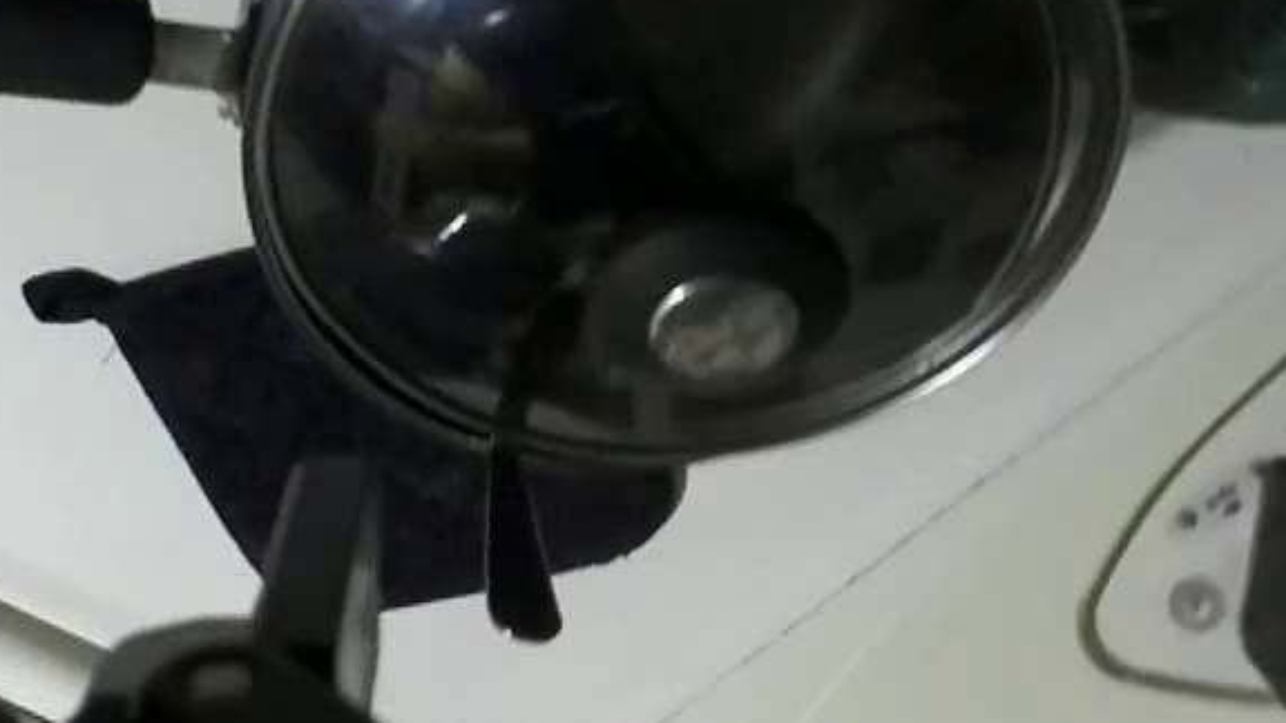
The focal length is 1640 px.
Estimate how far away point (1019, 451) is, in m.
0.61
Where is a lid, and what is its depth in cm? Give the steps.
Position in the image: (686, 137)
Edges: (255, 206), (1113, 12)
Size in the image = √((1113 - 255)² + (206 - 12)²) = 880 px
Physical size ≈ 19.5 cm
Distance = focal length · physical size / size in the image = 1640 · 19.5 / 880 = 36.3 cm
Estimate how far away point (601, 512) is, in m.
0.59
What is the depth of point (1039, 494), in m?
0.59
